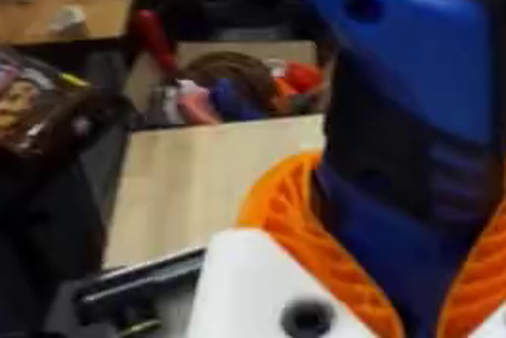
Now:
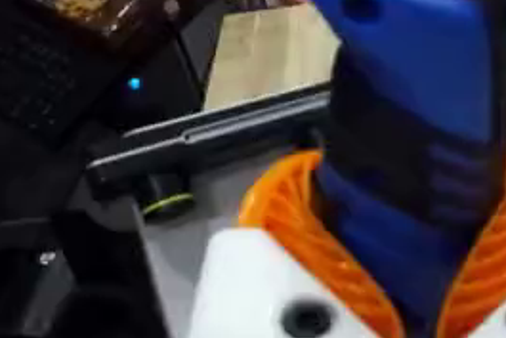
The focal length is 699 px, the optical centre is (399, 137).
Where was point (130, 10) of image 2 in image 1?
[43, 128]
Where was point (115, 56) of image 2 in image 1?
[22, 172]
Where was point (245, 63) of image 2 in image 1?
[151, 182]
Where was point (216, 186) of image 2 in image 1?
[174, 315]
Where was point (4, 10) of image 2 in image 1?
out of view
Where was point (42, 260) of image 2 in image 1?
out of view
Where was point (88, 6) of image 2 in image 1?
out of view
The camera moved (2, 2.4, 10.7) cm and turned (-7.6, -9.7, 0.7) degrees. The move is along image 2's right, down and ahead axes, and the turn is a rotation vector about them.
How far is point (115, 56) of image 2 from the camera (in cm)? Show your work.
Same point in image 1: (22, 172)
Lens distortion: small
With the camera's turn undone = (22, 172) rotated by (7.6, 9.7, -0.7) degrees = (163, 83)
Shift in x = 163 - 115 = 48 px
Pixels from centre = 163 - 399 = -236 px
Depth = (focal length * move right - pixels from centre * move ahead) / shift = (699 * 2 - (-236) * 10.7) / 48 = (1398 - (-2525.2)) / 48 = 3923.2 / 48 = 81.7 cm
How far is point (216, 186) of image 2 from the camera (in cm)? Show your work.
Same point in image 1: (174, 315)
Lens distortion: small
With the camera's turn undone = (174, 315) rotated by (7.6, 9.7, -0.7) degrees = (304, 216)
Shift in x = 304 - 216 = 88 px
Pixels from centre = 304 - 399 = -95 px
Depth = (focal length * move right - pixels from centre * move ahead) / shift = (699 * 2 - (-95) * 10.7) / 88 = (1398 - (-1016.5)) / 88 = 2414.5 / 88 = 27.4 cm
